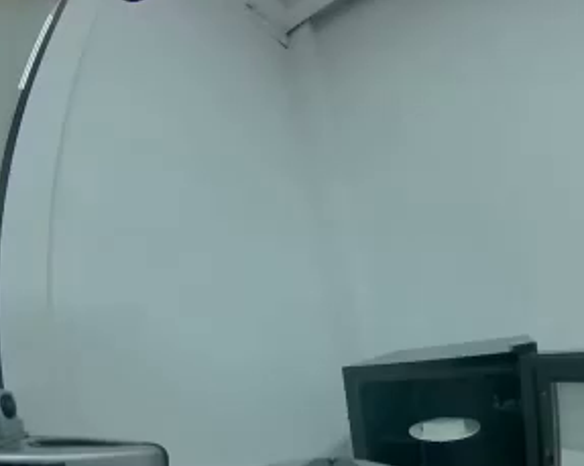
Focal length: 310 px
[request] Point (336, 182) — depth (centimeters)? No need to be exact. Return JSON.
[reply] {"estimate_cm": 130}
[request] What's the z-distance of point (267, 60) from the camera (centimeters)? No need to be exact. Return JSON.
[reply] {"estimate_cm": 143}
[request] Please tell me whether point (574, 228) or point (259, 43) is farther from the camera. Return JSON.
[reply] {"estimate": "point (259, 43)"}
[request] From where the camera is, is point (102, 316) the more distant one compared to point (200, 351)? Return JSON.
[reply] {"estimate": false}
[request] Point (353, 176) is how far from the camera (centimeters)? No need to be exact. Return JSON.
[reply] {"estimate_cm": 126}
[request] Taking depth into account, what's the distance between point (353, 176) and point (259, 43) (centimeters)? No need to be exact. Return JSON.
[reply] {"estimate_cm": 80}
